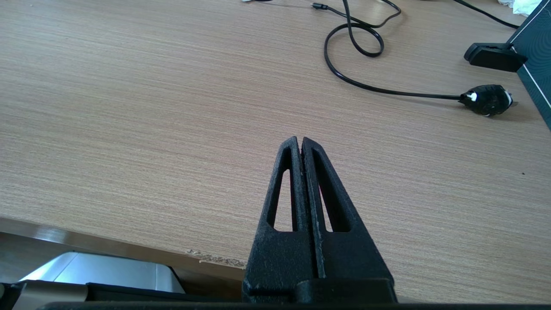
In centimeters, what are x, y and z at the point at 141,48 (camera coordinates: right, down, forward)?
(-15.4, -12.3, 31.3)

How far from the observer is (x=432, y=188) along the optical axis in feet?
0.764

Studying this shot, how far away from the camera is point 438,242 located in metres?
0.203

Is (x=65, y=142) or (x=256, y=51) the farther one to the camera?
(x=256, y=51)

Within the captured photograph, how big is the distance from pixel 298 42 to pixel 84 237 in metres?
0.302

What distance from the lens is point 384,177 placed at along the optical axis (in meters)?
0.236

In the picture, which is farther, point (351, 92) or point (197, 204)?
point (351, 92)

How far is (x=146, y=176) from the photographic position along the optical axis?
215mm

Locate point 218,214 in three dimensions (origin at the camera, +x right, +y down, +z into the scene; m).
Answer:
(-0.042, 0.042, 0.201)

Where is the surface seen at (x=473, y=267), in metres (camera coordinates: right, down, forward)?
(0.138, 0.078, 0.192)

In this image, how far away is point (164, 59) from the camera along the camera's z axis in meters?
0.305

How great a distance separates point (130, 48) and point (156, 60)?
0.130 feet

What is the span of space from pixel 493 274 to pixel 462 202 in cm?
5.7

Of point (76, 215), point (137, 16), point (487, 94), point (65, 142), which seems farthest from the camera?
point (137, 16)

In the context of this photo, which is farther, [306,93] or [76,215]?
[306,93]

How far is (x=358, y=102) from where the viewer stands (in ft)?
0.961

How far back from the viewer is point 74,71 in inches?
10.96

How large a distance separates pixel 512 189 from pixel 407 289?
14.7 cm

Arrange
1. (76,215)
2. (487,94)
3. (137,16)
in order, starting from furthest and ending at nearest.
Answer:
(137,16)
(487,94)
(76,215)

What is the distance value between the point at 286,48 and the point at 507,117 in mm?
261

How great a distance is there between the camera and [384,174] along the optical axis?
238 millimetres

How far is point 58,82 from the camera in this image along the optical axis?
0.268 metres

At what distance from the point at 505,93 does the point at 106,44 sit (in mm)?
435
